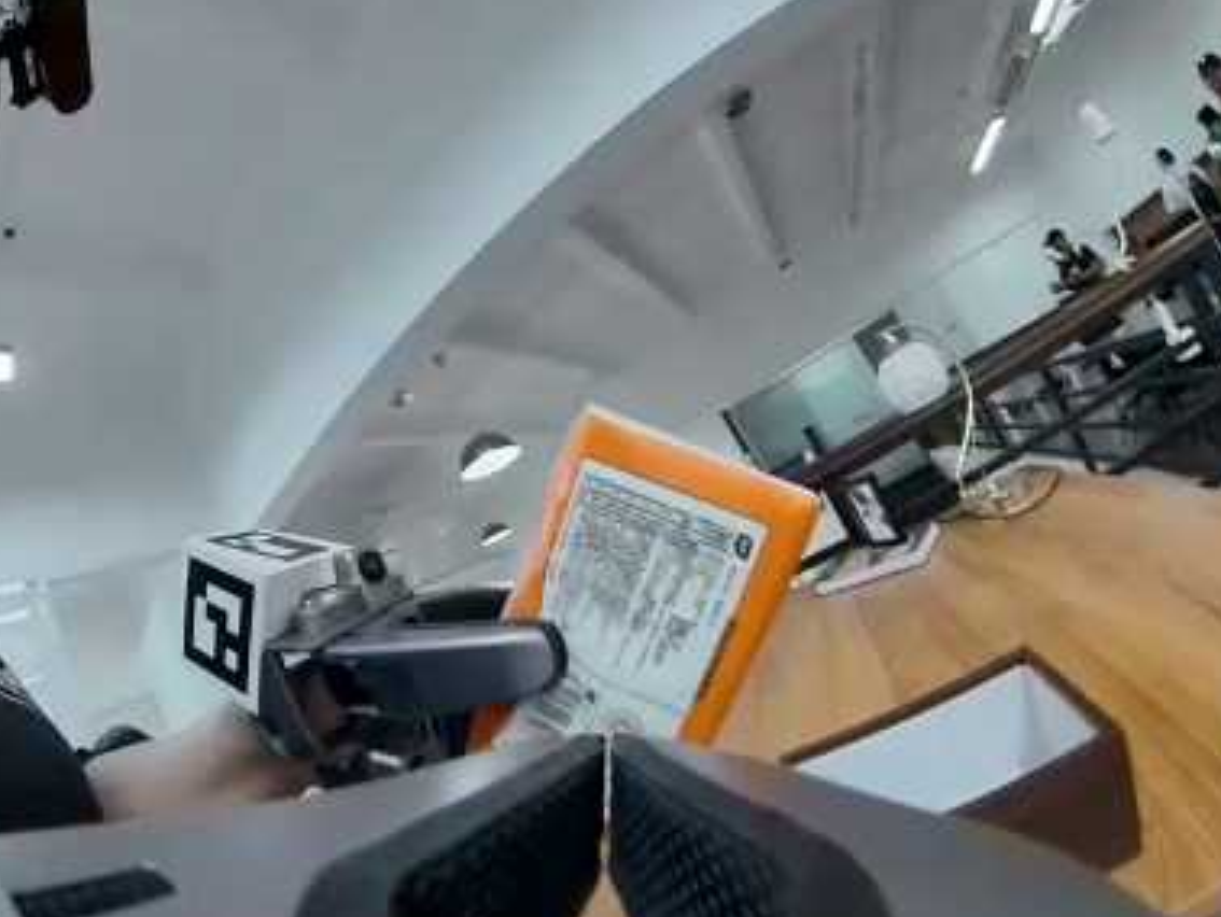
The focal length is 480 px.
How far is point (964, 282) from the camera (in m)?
5.30
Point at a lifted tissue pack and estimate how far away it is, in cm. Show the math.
Position in the image: (647, 566)
Edges: (525, 572), (755, 659)
Span in pixels = √((755 - 525)² + (659 - 572)²) = 246 px
Actual span ≈ 9.0 cm
Depth = focal length · actual span / span in pixels = 480 · 9.0 / 246 = 17.6 cm
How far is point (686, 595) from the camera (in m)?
0.17
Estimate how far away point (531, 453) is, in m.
7.12
